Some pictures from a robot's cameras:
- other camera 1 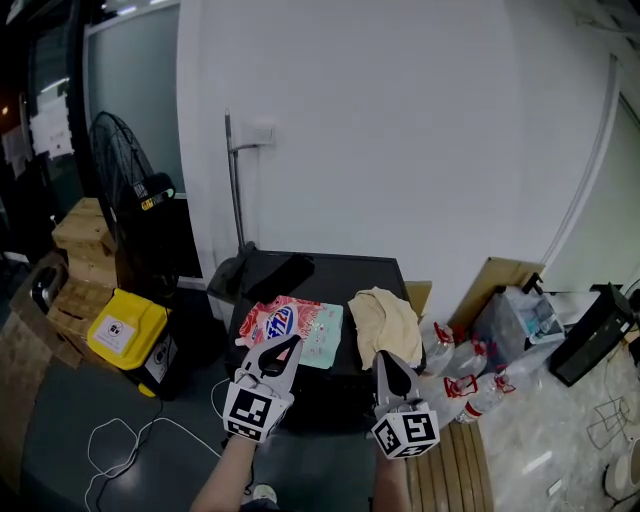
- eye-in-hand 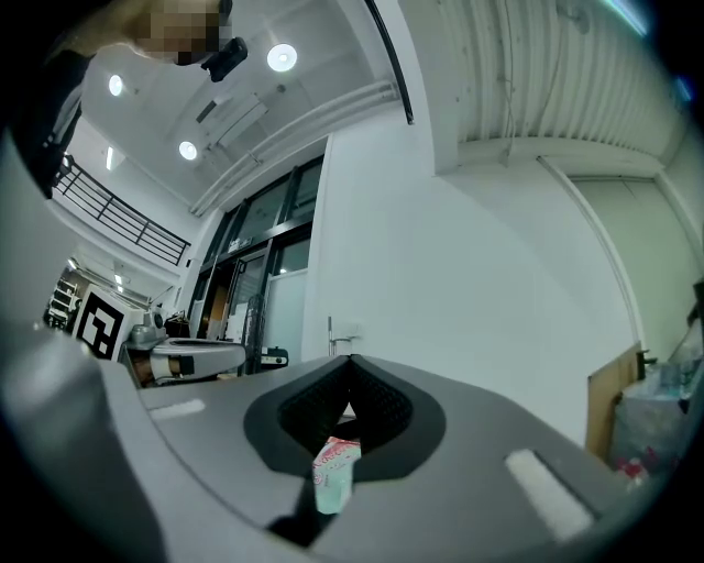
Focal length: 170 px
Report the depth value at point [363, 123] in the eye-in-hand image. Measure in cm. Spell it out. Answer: Two hundred twenty-three centimetres.
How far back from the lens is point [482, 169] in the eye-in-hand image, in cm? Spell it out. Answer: One hundred four centimetres.
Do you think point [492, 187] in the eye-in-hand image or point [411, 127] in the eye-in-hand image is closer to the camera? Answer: Point [492, 187] in the eye-in-hand image.
